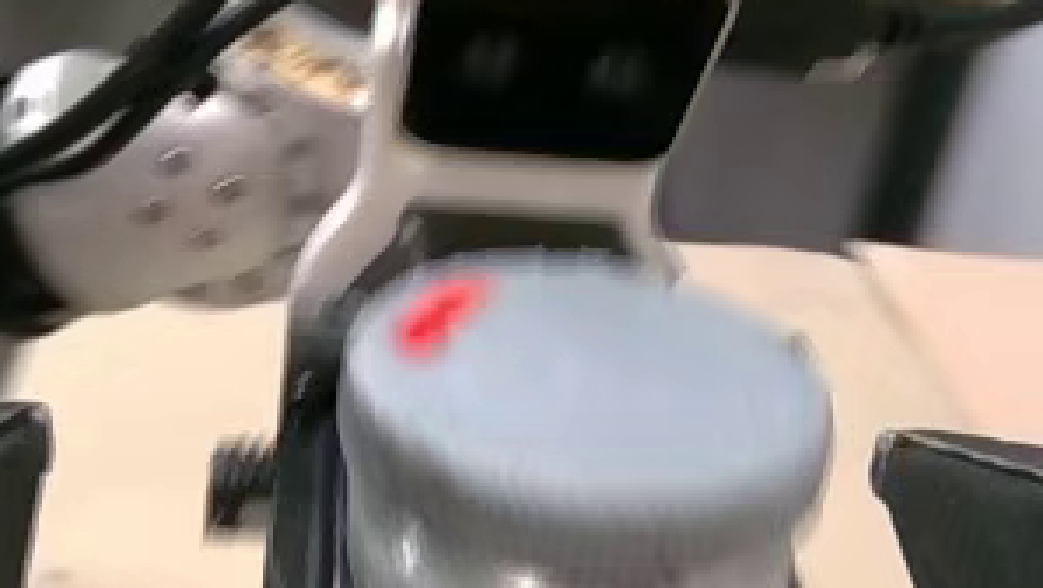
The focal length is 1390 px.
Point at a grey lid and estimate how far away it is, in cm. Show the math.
Position in the image: (565, 407)
Edge pixels: (346, 386), (827, 432)
Size in pixels = sqrt((827 - 346)**2 + (432 - 386)**2) = 483 px
Actual size ~ 4.5 cm
Distance = focal length * actual size / size in pixels = 1390 * 4.5 / 483 = 13.0 cm
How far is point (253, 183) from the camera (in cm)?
26.8
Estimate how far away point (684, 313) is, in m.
0.148
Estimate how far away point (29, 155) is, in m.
0.249
